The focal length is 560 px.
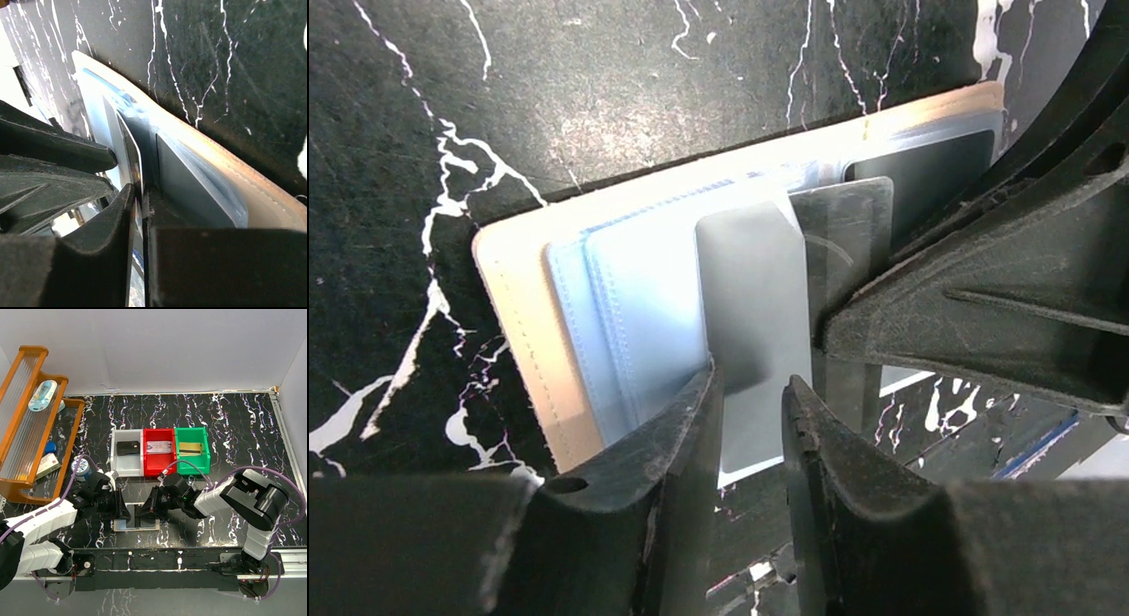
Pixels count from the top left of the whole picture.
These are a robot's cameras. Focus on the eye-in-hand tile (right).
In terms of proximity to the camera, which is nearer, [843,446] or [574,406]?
[843,446]

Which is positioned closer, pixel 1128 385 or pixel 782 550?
pixel 1128 385

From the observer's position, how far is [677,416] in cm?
10.7

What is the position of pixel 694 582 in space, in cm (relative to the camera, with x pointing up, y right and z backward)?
(-5.1, -0.4, -10.2)

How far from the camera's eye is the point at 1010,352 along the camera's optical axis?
0.148 meters

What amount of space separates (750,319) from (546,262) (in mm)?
53

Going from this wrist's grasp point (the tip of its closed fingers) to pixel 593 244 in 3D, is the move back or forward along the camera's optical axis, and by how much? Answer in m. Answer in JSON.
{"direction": "back", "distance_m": 0.030}

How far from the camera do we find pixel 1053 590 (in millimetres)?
28

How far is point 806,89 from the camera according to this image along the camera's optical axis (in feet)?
0.447

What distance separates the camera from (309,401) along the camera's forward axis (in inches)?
4.31

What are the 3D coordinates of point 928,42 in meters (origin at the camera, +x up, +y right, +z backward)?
(0.073, 0.058, -0.150)

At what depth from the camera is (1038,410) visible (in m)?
0.310

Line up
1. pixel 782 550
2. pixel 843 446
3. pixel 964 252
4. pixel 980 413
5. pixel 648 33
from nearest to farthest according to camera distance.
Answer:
pixel 843 446 < pixel 648 33 < pixel 964 252 < pixel 782 550 < pixel 980 413

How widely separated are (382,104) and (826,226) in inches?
3.83

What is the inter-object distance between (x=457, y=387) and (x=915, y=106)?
0.139 meters

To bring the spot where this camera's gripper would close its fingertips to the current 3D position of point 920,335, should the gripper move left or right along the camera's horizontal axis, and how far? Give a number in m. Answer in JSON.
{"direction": "right", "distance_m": 0.048}

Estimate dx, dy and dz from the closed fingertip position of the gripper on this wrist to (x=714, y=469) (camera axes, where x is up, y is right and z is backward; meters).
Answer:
(-0.024, -0.009, 0.000)

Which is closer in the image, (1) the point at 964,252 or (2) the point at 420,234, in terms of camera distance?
(2) the point at 420,234

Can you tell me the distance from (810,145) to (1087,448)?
382 millimetres

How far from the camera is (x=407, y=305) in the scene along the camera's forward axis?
11.1cm

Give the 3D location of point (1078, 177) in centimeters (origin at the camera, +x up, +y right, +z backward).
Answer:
(3.0, 8.2, -12.0)

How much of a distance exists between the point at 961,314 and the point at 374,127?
136 mm

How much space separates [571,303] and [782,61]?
74mm

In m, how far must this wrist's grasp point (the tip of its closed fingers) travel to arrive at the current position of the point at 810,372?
0.023

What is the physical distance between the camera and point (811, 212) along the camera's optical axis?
0.139m

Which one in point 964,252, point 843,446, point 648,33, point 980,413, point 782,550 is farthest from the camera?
point 980,413

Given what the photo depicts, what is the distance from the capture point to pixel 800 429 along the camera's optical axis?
0.334 ft
